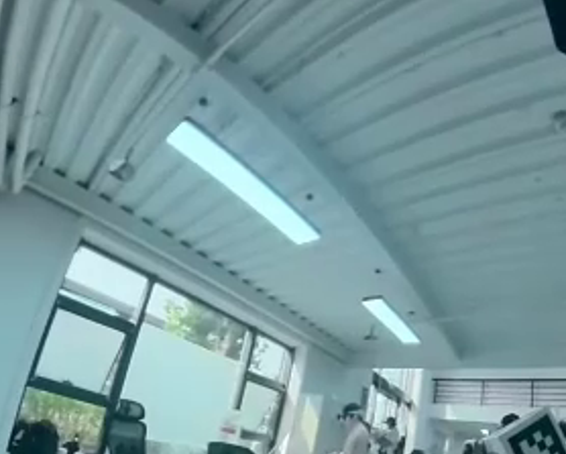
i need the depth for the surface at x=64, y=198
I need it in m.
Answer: It's roughly 2.51 m from the lens.
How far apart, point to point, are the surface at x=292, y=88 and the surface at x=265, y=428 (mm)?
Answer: That's roughly 4151 mm.
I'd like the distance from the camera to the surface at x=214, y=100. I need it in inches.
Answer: That's 77 in.
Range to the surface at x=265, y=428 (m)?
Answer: Somewhere near 3.83 m.
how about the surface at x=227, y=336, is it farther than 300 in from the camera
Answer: No
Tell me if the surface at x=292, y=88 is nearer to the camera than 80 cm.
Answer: No
